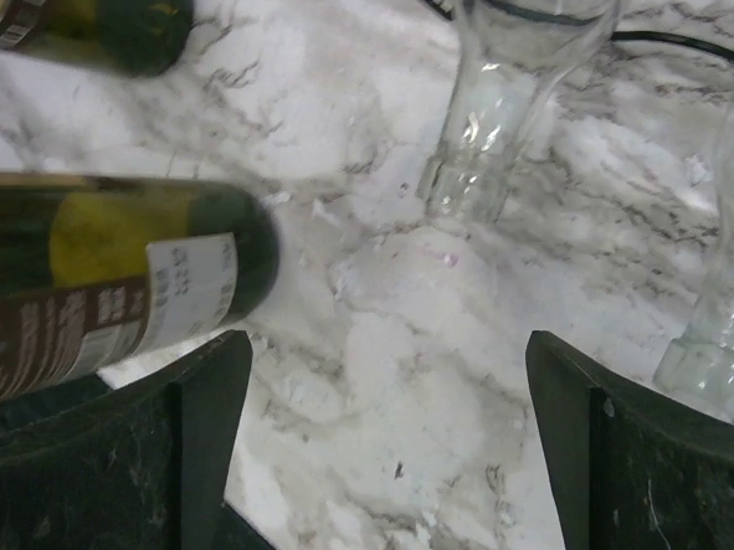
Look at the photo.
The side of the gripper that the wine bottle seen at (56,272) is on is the left.
